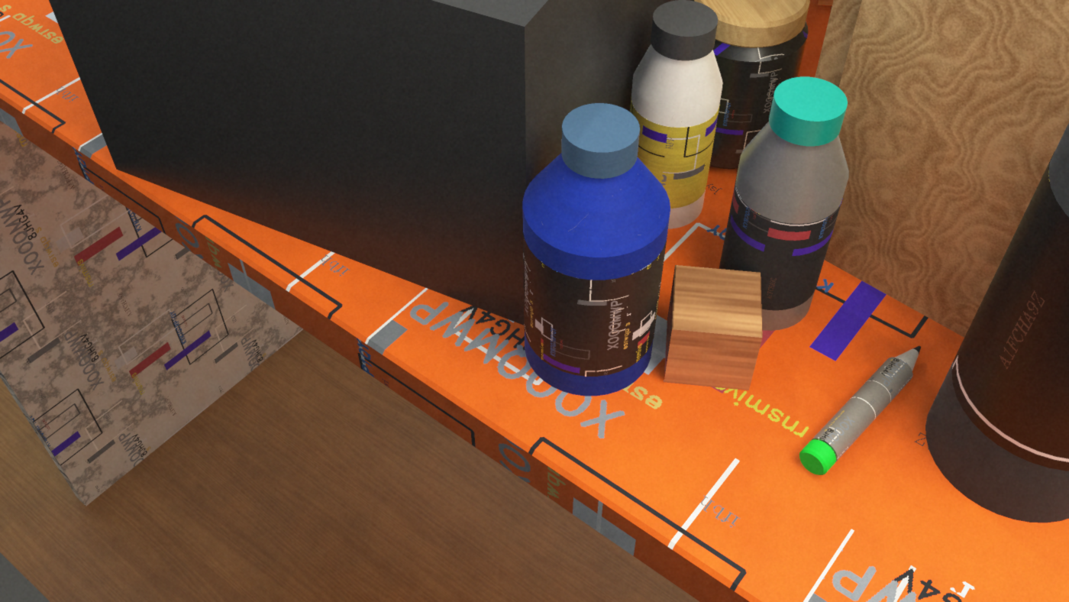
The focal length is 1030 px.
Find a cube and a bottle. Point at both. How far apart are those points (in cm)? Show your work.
Cube: pixel (713, 328), depth ≈ 45.4 cm
Bottle: pixel (679, 104), depth ≈ 49.0 cm
Gap across the image ≈ 10.5 cm
Depth gap = 49.0 − 45.4 = 3.6 cm
Straight-line distance = √(gap across the image² + depth gap²) = √(10.5² + 3.6²) = 11.1 cm
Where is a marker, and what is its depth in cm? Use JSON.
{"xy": [858, 413], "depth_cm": 45.4}
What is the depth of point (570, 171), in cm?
40.5
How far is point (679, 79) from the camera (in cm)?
48.5
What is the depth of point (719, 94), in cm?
50.0
